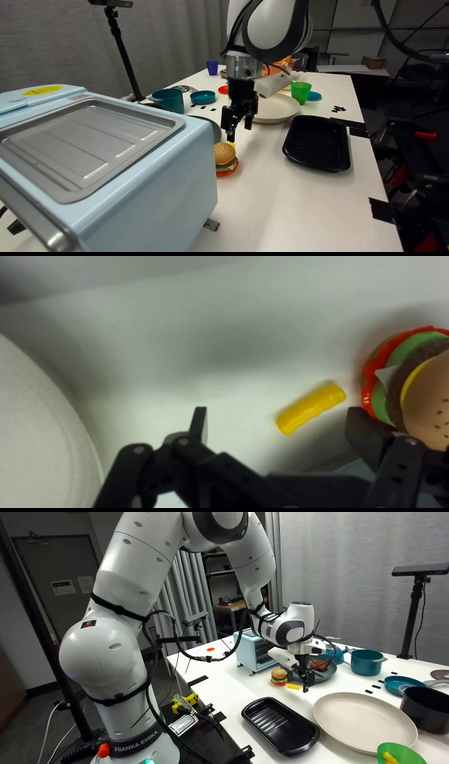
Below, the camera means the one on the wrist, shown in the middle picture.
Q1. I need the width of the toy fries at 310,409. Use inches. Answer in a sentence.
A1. The real width of the toy fries at 310,409 is roughly 0.6 in.

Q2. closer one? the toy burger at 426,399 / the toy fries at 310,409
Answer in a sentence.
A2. Of the toy burger at 426,399 and the toy fries at 310,409, the shallower in depth is the toy burger.

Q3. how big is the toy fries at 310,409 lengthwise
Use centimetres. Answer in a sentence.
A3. The longest side of the toy fries at 310,409 is approximately 5.3 cm.

